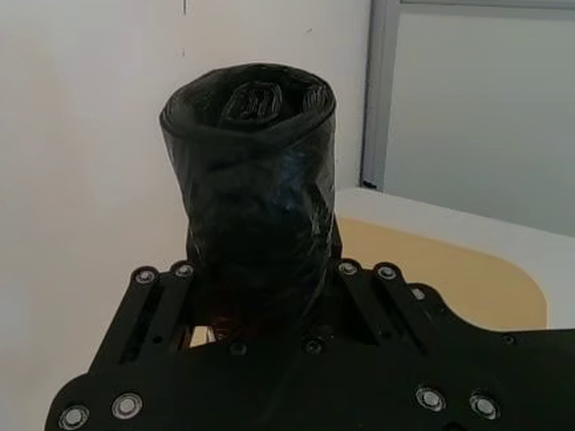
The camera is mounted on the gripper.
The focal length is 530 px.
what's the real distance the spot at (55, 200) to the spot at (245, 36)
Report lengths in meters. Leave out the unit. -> 0.21
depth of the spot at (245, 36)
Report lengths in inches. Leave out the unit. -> 16
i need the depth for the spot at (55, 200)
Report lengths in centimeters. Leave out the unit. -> 26
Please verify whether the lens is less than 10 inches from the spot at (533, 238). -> No
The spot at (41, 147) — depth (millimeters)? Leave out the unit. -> 244
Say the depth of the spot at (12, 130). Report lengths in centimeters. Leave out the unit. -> 23
